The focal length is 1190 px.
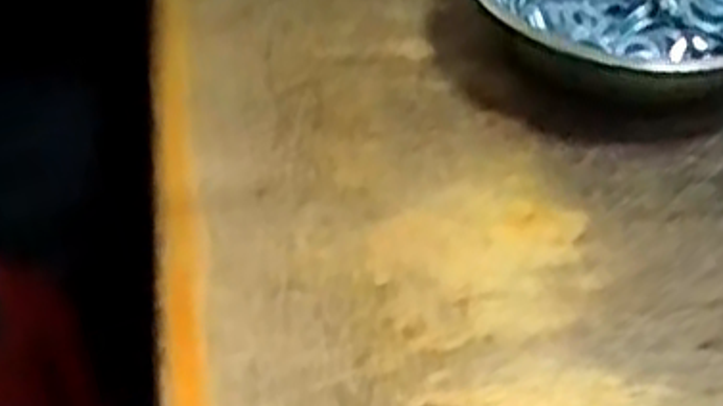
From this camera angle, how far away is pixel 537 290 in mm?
533

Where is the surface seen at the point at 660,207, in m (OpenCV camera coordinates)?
(0.139, 0.002, 0.568)

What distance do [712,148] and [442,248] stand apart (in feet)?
0.506

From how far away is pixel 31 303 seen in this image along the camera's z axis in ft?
3.408

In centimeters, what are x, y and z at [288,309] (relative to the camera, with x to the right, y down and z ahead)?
(-3.2, 4.6, 51.6)

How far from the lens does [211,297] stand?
1.697 ft

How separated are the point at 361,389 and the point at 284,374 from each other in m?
0.032

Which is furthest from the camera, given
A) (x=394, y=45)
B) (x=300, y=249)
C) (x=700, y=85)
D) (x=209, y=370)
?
(x=394, y=45)

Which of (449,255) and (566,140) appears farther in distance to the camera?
(566,140)

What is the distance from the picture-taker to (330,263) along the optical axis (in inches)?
21.10

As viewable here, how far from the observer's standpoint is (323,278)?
20.88 inches

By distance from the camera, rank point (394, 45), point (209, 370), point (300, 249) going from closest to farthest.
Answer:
point (209, 370) < point (300, 249) < point (394, 45)

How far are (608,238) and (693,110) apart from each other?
0.353ft

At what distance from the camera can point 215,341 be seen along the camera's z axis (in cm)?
49.7

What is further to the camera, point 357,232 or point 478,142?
point 478,142

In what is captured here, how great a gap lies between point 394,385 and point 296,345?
0.044 m

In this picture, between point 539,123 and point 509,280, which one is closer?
point 509,280

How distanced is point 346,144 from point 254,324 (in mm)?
132

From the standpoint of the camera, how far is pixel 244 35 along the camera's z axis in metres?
0.663

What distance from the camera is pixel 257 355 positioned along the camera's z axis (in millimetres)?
492

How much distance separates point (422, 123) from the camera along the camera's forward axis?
0.622m

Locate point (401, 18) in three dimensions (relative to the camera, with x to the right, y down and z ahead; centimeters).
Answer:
(2.3, -10.6, 68.6)

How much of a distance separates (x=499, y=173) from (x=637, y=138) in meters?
0.079
